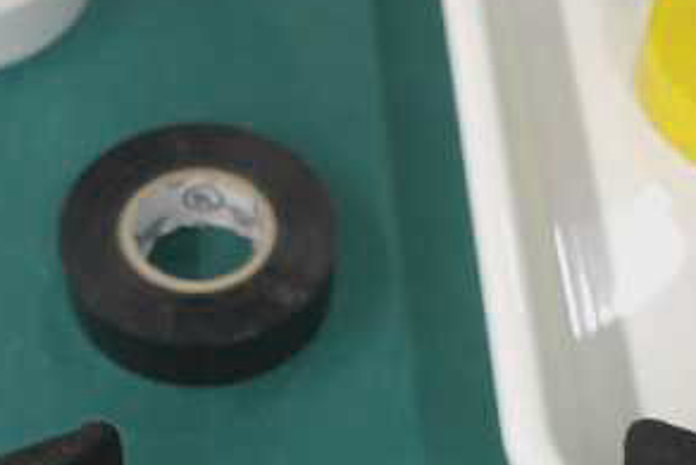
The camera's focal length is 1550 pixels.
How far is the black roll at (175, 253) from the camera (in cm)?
36.3
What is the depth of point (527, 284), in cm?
33.7
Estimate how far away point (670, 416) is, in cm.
36.7
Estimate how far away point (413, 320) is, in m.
0.378
